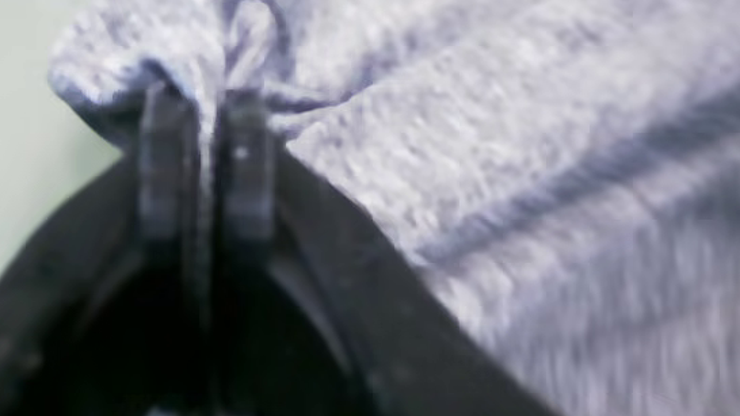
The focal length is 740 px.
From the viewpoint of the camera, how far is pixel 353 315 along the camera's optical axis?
7.5 centimetres

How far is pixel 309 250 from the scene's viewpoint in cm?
8.4

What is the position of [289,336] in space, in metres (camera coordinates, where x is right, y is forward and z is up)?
(-0.009, 0.083, -0.014)

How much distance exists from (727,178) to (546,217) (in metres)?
0.05

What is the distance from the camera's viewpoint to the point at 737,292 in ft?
0.60

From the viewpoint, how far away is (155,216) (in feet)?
0.28

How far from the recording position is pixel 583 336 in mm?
172

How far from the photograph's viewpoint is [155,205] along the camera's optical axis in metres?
0.09

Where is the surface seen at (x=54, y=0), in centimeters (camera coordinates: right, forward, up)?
(-9.6, 21.0, 6.4)

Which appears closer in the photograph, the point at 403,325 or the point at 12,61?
the point at 403,325

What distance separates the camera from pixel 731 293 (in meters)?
0.18

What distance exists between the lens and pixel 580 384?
0.17m

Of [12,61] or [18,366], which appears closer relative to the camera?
[18,366]

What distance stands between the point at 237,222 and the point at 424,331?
0.03 meters

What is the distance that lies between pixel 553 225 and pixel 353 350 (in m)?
0.11

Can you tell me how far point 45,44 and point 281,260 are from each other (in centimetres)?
15.8

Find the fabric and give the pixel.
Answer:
(552,175)
